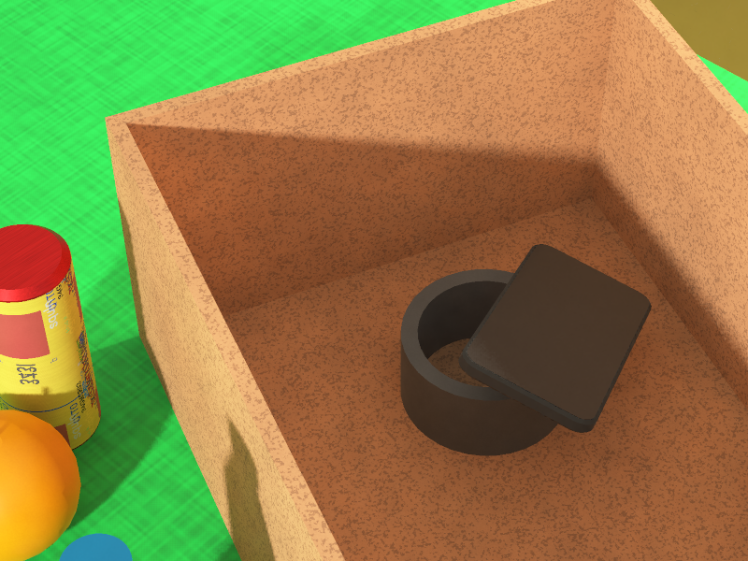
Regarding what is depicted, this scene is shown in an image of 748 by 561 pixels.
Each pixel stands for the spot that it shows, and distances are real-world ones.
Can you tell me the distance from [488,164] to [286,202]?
0.13m

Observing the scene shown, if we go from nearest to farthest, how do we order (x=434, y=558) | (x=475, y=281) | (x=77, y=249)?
(x=434, y=558)
(x=475, y=281)
(x=77, y=249)

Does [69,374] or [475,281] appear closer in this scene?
[69,374]

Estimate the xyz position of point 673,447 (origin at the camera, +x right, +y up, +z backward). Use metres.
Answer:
(0.163, -0.091, -0.963)

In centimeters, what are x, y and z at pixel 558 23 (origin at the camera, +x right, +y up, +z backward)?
(10.2, 14.2, -97.4)

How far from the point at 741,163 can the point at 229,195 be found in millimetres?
274

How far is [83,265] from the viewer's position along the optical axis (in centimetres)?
106.2

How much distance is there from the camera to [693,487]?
3.100 ft

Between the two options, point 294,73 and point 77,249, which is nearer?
point 294,73

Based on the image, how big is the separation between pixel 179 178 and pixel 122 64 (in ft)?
0.90

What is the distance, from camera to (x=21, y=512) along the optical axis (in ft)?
2.86

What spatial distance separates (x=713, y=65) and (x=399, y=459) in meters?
0.39

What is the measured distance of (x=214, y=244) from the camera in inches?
38.73

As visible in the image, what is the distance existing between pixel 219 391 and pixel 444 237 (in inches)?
10.78

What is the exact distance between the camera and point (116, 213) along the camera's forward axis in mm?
1091

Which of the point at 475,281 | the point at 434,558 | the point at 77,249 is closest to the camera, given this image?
the point at 434,558

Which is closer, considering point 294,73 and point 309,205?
point 294,73

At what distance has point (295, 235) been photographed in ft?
3.30

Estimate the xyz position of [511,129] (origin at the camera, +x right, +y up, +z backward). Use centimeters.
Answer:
(8.0, 8.7, -101.9)

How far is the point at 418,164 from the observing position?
100.7 cm

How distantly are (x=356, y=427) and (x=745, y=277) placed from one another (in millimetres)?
226

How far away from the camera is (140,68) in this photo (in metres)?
1.18

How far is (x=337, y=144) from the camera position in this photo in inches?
38.12
